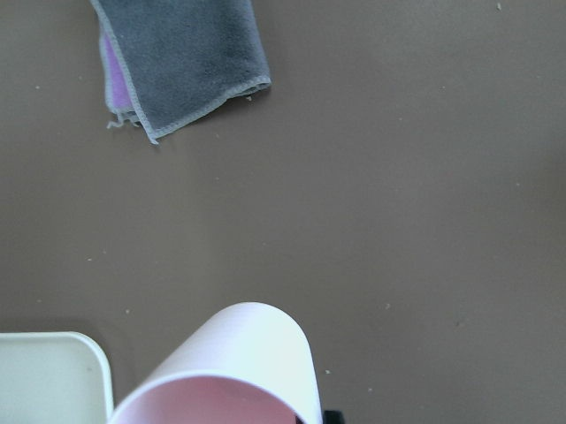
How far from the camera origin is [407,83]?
284 mm

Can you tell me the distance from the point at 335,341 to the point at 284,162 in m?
0.135

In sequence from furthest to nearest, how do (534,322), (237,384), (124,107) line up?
(124,107), (534,322), (237,384)

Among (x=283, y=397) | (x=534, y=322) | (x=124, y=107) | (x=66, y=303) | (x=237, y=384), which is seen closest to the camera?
(x=283, y=397)

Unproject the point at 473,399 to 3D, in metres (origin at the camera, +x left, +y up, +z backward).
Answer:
(-0.129, -0.129, -0.277)

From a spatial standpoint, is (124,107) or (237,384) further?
(124,107)

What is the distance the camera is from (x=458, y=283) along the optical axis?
0.278 metres

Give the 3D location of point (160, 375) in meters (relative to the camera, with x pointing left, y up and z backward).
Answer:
(0.043, -0.058, -0.142)

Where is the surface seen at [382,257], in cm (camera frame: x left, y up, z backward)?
(-6.9, -3.3, -28.8)

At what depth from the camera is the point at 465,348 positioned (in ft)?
0.911

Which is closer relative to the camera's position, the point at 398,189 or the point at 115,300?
the point at 398,189

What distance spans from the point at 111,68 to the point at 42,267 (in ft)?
0.577

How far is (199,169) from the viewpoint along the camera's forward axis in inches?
12.43

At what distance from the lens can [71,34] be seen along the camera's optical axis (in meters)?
0.337

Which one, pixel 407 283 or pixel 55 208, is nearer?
pixel 407 283

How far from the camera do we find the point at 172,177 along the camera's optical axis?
0.320m

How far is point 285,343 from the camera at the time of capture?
0.566ft

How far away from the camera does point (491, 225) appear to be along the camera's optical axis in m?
0.274

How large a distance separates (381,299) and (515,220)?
10.3 cm

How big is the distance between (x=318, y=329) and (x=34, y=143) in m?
0.281

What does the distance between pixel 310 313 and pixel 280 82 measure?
0.171 meters

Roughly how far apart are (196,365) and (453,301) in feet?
0.664

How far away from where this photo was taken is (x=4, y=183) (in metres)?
0.353
